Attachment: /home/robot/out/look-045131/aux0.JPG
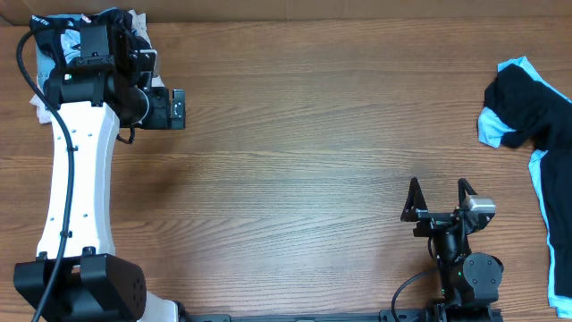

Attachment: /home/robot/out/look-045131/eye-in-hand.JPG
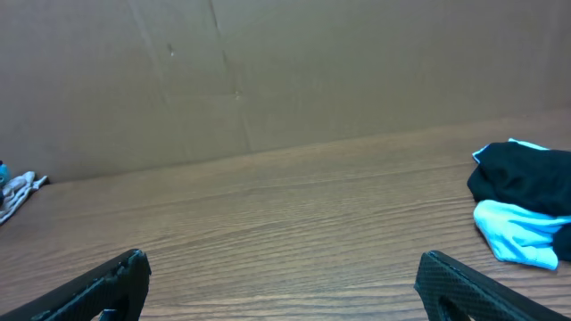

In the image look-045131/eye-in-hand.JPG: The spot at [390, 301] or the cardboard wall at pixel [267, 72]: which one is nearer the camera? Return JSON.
{"estimate": "spot at [390, 301]"}
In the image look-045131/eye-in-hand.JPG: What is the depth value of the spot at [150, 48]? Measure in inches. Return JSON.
{"estimate_in": 21.6}
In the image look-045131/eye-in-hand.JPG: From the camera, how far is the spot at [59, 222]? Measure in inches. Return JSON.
{"estimate_in": 20.7}
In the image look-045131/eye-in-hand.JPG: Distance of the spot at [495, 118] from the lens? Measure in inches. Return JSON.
{"estimate_in": 23.0}
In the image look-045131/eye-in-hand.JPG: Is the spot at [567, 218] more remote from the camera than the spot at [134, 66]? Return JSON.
{"estimate": false}
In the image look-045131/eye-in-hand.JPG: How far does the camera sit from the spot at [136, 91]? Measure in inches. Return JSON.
{"estimate_in": 23.3}
